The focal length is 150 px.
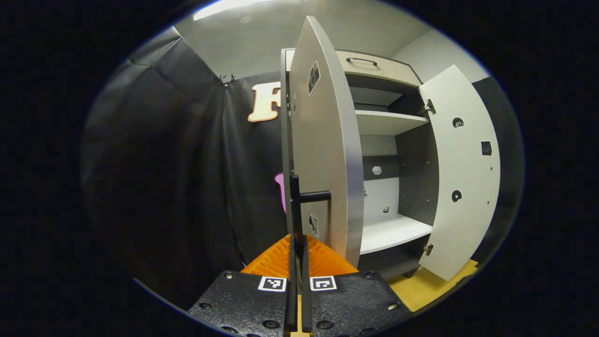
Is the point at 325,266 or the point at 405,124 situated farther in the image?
the point at 405,124

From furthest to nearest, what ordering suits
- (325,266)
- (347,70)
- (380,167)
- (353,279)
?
(380,167) → (347,70) → (325,266) → (353,279)

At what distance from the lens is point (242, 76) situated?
0.755 m

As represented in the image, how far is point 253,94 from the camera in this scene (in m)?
0.718

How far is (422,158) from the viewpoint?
1.293ft

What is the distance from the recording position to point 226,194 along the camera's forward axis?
725 mm

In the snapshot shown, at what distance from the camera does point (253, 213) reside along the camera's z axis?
73.1cm

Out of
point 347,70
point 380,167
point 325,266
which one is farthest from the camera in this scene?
point 380,167

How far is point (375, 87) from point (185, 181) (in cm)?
82.3

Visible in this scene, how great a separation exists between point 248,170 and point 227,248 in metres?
0.520

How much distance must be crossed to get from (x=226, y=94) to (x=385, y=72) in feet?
2.780

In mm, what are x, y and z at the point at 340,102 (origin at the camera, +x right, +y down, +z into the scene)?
(31, -58, 98)

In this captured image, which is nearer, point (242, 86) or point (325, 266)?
point (325, 266)

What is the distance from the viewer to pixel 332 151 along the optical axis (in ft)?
0.383

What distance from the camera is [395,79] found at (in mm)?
290

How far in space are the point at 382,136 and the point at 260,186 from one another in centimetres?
64.0

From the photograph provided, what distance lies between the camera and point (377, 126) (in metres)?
0.431

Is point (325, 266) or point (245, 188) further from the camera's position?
point (245, 188)

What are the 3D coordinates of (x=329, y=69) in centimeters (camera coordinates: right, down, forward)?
(2.6, -10.0, 10.0)

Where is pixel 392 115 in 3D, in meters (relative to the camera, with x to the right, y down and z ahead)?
(0.251, -0.170, 0.320)

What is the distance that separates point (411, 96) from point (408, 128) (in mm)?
146

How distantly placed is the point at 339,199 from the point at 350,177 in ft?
0.072

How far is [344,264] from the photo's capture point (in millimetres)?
82
